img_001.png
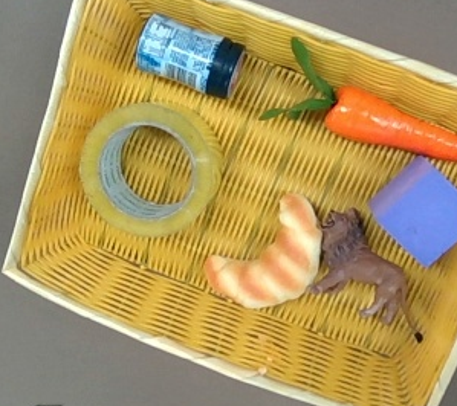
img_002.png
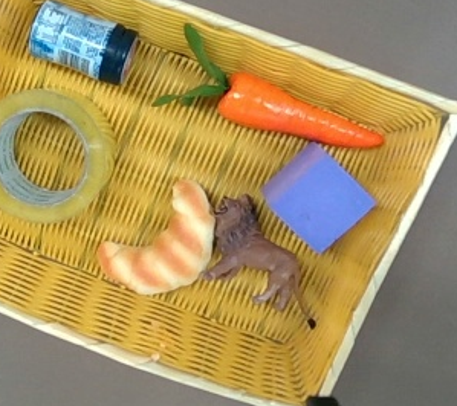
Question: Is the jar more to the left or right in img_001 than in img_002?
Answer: Right.

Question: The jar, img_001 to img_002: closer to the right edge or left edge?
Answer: Left edge.

